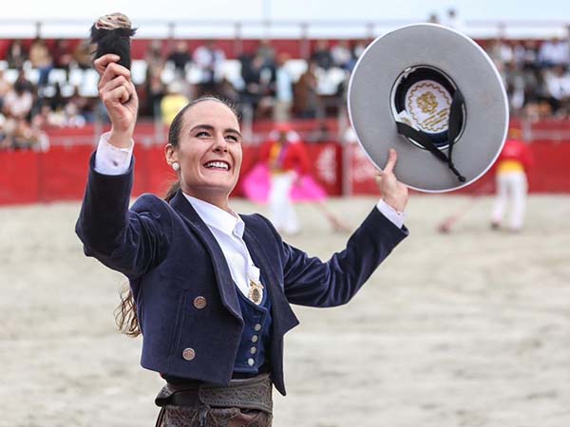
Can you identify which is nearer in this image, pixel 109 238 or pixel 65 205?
pixel 109 238

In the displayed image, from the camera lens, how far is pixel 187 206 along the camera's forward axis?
2830 mm

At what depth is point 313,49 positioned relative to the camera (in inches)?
759

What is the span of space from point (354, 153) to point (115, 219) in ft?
50.4

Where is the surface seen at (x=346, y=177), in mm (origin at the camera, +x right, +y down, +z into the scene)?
(948, -551, 17938)

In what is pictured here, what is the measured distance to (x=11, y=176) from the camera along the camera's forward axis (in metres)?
15.4

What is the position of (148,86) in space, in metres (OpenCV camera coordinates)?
(-1.98, -1.84, 16.86)

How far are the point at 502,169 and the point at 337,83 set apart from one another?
4756 mm

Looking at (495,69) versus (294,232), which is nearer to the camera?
(495,69)

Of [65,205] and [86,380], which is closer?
[86,380]

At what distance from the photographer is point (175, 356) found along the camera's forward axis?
267cm

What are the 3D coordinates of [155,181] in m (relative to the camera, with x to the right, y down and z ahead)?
(-1.84, -0.45, 16.44)

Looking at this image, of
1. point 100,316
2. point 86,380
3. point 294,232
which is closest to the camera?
point 86,380

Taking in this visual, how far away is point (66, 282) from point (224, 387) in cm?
809

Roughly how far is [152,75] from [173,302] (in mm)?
14344

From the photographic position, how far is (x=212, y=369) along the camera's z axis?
269 centimetres

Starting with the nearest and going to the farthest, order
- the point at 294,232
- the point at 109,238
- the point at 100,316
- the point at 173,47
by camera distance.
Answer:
the point at 109,238 < the point at 100,316 < the point at 294,232 < the point at 173,47

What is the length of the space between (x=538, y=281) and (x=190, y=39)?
9262mm

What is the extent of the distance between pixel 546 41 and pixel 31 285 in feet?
37.8

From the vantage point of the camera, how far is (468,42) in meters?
3.02

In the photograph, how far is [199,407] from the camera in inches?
108

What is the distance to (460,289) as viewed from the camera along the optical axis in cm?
1045

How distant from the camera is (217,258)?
2754mm
